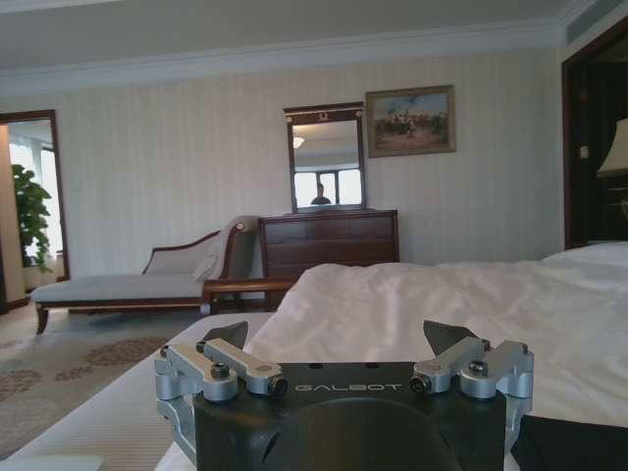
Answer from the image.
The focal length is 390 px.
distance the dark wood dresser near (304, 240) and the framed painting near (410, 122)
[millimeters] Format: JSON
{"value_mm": 1511}

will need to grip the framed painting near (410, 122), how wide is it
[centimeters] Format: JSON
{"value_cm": 81.2}

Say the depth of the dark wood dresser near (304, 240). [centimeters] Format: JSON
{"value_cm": 327.0}

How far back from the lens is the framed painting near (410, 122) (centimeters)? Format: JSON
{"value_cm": 359.5}

